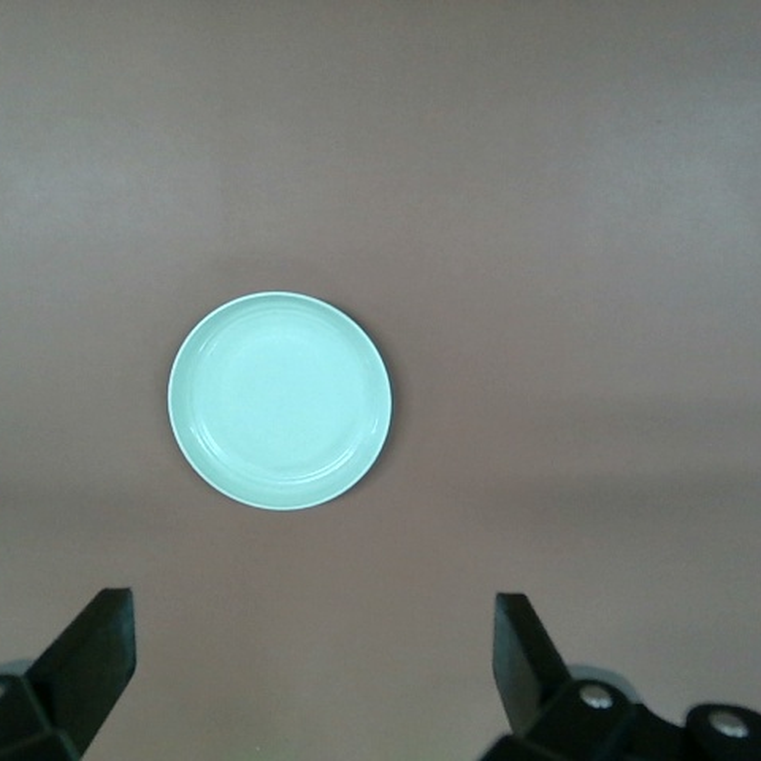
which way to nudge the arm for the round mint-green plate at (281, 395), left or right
left
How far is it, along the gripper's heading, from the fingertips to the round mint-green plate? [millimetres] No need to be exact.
400
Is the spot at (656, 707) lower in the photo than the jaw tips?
yes
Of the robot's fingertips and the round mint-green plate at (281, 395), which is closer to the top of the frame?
the round mint-green plate at (281, 395)
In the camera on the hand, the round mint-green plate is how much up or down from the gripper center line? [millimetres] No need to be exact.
up: 2
